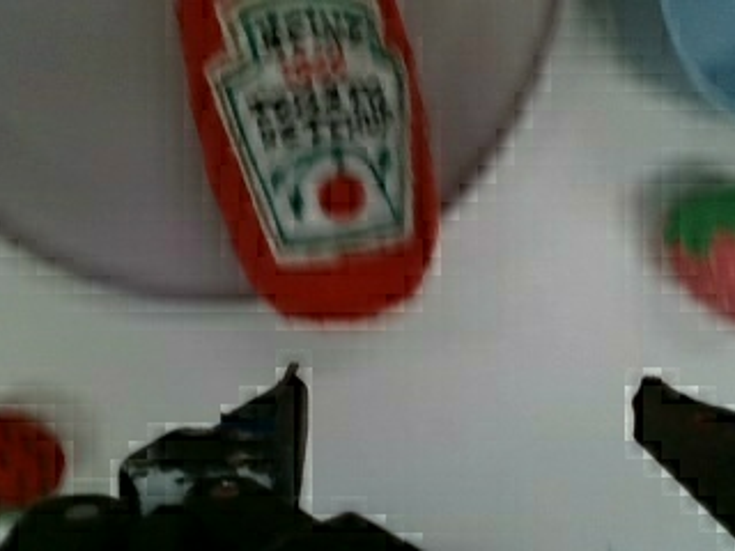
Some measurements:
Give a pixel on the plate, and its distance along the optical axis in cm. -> (31,148), 26 cm
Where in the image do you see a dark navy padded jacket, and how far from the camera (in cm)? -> no dark navy padded jacket in view
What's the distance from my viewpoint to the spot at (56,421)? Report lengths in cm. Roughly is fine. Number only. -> 25
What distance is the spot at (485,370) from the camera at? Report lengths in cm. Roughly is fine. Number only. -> 27
